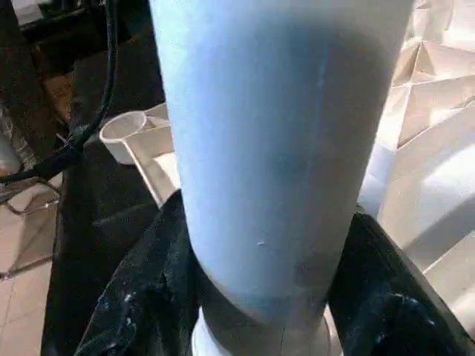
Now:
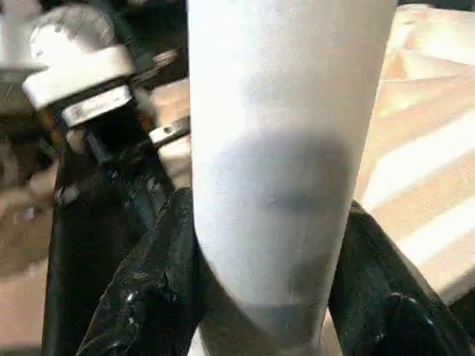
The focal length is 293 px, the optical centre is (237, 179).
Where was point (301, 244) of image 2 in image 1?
moved
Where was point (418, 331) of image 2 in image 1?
on the gripper
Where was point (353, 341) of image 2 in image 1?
on the gripper
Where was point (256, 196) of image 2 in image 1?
moved
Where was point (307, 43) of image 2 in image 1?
out of view
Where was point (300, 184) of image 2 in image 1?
moved
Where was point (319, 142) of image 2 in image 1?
moved
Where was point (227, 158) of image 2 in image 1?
moved
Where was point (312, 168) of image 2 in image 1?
moved
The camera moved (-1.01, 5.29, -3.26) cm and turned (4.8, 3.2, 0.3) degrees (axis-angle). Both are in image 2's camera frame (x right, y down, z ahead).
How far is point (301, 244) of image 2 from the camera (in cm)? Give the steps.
In image 1: it moved, so can't triangulate
Depth by eye ≈ 6.6 cm
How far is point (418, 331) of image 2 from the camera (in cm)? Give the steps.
In image 1: it moves with the camera, so can't triangulate
Depth by eye ≈ 5.8 cm
